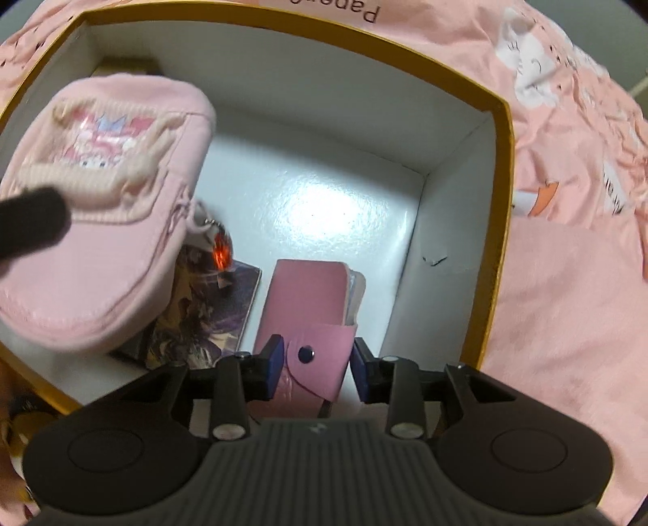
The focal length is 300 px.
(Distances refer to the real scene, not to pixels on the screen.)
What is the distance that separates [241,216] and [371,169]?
106 mm

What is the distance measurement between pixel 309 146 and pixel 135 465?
0.751 feet

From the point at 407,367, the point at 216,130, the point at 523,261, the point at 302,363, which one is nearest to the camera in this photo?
the point at 407,367

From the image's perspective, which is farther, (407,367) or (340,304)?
(340,304)

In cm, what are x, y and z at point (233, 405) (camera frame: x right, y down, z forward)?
(-2.1, 3.2, 6.7)

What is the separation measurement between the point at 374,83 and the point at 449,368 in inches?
5.95

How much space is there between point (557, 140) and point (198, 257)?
0.386 metres

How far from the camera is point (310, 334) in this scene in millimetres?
133

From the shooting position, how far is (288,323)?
0.468 ft

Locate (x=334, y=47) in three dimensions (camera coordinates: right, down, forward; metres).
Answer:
(0.008, -0.119, 0.127)

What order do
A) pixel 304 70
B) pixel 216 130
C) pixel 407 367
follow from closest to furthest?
pixel 407 367 < pixel 304 70 < pixel 216 130

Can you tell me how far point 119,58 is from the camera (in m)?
0.149

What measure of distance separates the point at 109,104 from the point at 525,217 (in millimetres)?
277

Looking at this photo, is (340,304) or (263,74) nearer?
(340,304)

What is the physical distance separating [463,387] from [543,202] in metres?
0.226

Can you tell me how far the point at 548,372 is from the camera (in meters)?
0.129

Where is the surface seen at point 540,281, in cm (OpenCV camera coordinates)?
(14.4, 0.6, 15.8)

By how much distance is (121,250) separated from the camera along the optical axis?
3.06 inches

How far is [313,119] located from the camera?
201mm

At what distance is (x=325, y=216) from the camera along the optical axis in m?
0.221

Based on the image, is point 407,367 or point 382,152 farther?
point 382,152

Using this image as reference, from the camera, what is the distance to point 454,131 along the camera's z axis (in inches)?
6.40

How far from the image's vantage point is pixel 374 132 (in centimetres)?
19.5
